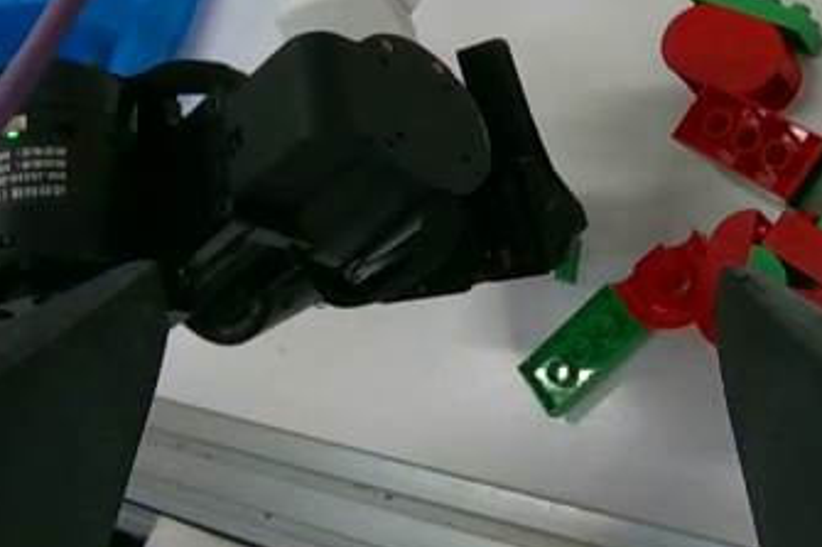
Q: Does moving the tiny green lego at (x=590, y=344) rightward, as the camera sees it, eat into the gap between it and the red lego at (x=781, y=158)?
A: yes
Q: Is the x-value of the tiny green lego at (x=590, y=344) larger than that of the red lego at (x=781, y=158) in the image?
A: no
